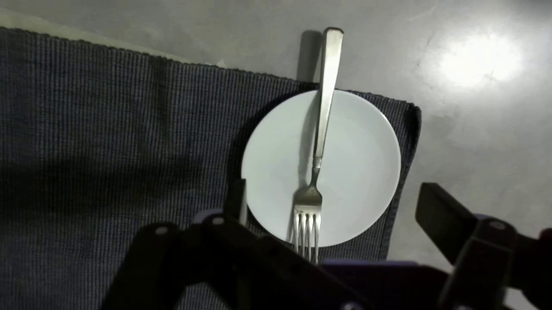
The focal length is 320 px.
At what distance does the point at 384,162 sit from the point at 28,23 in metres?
0.303

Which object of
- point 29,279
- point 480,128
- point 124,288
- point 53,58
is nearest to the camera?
point 124,288

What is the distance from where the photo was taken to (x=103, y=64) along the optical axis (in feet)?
0.809

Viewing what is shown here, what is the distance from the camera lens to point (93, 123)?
10.06 inches

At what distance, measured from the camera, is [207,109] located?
26.8 cm

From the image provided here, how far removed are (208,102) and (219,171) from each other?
0.062 metres

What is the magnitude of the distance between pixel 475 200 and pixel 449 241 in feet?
0.775

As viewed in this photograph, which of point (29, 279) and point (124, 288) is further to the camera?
point (29, 279)

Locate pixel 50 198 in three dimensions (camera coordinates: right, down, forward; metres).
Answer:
(-0.184, 0.034, 0.259)

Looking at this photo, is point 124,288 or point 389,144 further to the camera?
point 389,144

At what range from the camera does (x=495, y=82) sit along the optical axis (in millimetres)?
297

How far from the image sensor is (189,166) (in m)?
0.274

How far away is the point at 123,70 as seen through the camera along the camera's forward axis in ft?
0.818

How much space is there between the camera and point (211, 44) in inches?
10.17

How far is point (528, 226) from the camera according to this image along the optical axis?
34.6cm

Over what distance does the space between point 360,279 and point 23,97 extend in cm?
27.5

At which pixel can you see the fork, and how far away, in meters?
[325,99], 0.260 meters

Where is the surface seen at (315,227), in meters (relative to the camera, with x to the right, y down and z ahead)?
(0.036, 0.065, 0.288)
